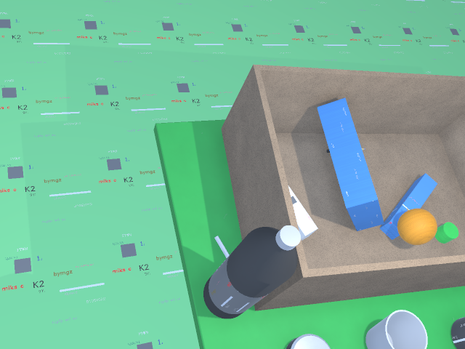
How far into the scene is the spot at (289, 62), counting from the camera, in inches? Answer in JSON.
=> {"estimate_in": 94.7}
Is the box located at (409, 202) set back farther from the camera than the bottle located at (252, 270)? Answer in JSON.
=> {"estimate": true}
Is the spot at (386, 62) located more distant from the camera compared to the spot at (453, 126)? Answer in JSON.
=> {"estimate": true}
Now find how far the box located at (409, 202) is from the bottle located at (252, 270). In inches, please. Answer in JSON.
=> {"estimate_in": 21.2}
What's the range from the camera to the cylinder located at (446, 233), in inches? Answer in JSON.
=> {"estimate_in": 43.4}
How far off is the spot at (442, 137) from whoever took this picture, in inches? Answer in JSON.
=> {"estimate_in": 50.1}
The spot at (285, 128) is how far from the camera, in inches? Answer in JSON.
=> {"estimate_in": 44.2}
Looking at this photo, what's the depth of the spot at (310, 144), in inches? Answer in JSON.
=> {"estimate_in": 45.2}
